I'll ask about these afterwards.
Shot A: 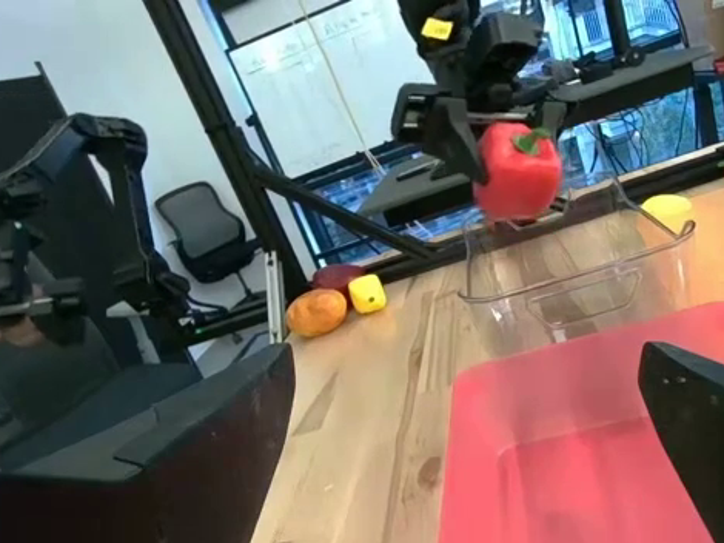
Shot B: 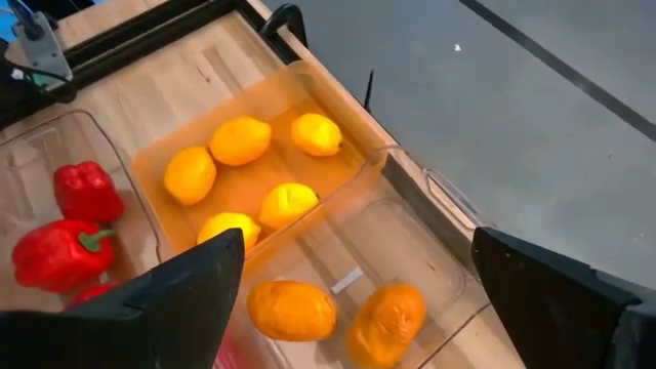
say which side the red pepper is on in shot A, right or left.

right

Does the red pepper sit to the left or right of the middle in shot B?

left

